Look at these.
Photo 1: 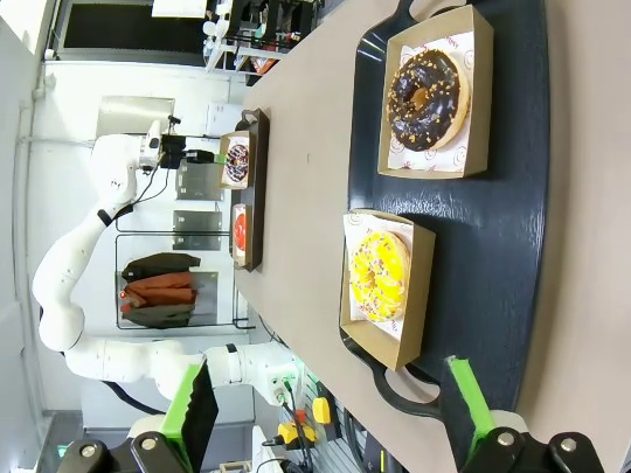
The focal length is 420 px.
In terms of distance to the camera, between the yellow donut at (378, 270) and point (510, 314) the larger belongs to the yellow donut at (378, 270).
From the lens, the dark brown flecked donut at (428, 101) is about 34.8 centimetres away.
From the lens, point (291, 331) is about 78.1 centimetres away.
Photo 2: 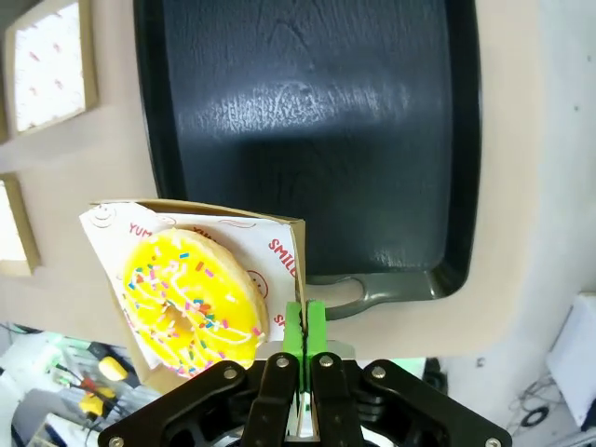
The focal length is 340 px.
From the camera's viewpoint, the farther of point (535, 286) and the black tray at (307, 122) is point (535, 286).
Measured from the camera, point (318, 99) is 27.3 centimetres away.
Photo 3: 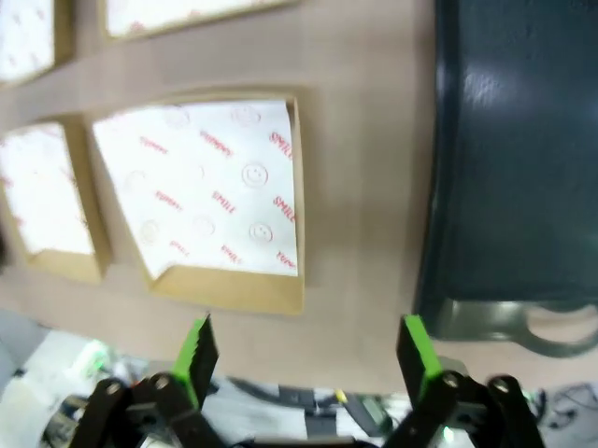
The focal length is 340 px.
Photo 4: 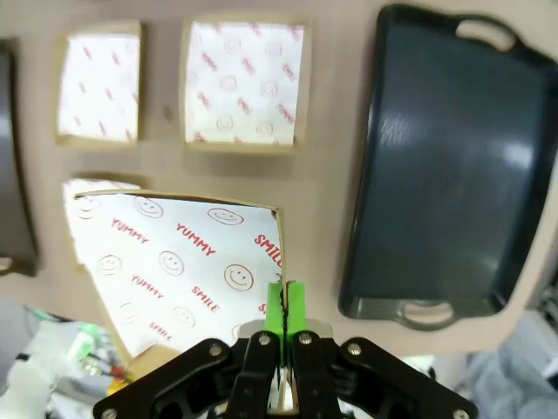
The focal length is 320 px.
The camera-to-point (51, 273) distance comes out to 44.0 centimetres.
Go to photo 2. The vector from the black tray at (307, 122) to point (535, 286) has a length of 148.9 centimetres.
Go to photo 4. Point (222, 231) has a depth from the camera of 14.1 centimetres.
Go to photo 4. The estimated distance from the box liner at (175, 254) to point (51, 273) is 45.7 centimetres.
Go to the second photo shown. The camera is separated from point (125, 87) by 28.6 centimetres.
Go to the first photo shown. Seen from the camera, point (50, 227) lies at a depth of 397.1 centimetres.
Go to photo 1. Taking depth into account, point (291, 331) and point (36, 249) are 434.6 centimetres apart.
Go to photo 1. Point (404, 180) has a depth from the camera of 43.9 centimetres.
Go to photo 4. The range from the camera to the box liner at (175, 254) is 15.1 centimetres.
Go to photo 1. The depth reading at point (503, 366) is 30.4 centimetres.
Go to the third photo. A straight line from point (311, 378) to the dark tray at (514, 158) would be 26.6 centimetres long.
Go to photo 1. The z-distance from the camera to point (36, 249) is 392.9 centimetres.
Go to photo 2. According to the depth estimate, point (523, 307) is 130.8 centimetres from the camera.
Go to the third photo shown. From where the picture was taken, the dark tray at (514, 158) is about 17.8 centimetres away.
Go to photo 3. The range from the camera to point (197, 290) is 25.9 centimetres.
